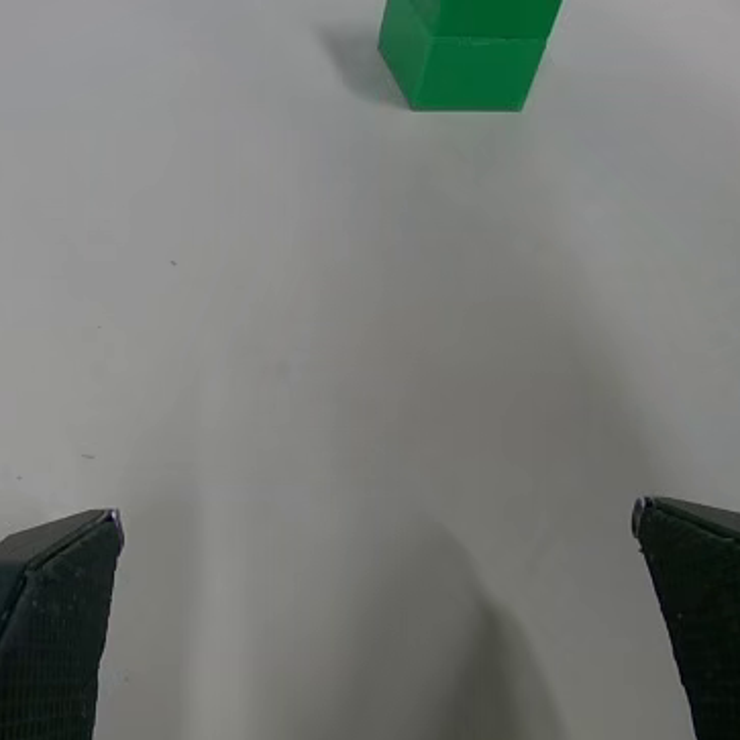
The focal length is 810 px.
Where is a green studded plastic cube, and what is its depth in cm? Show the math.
Position in the image: (465, 56)
Edges: (384, 56), (541, 56)
Size in pixels = 541 - 384 = 157 px
True size ≈ 4.2 cm
Depth = focal length · true size / size in pixels = 810 · 4.2 / 157 = 21.7 cm
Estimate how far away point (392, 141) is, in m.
0.202
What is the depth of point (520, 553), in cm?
13.0
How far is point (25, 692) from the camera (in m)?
0.070
